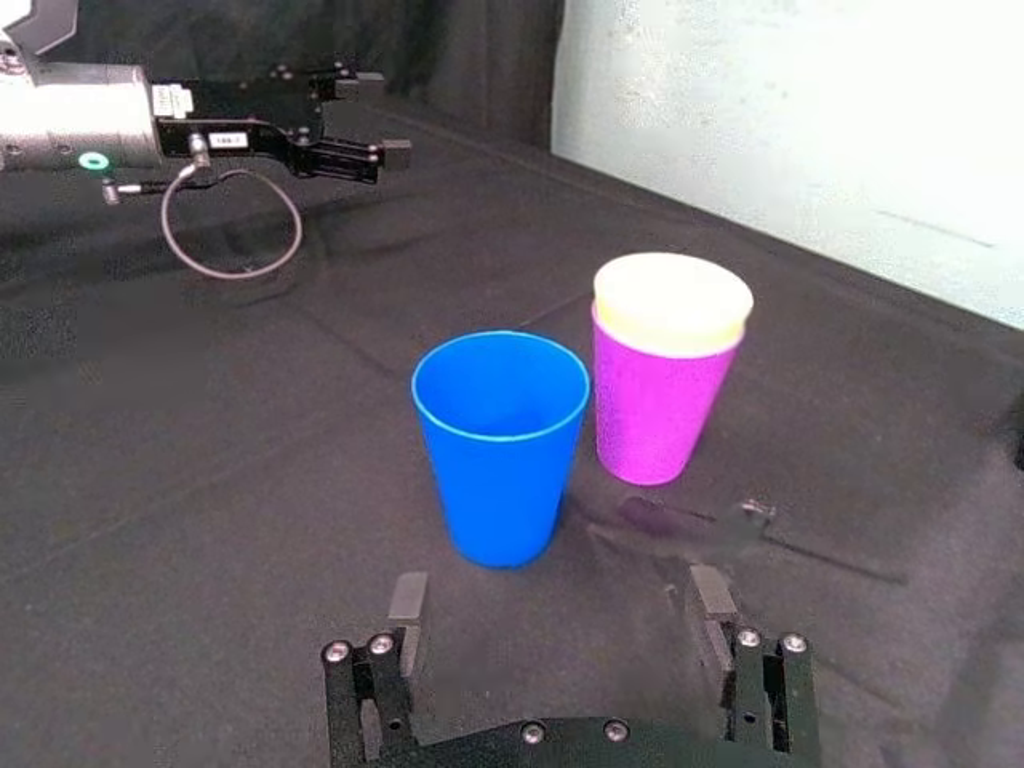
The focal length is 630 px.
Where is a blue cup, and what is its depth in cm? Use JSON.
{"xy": [500, 444], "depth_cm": 20.2}
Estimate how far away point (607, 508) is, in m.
0.29
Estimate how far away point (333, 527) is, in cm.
27.4
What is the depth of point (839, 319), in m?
0.42
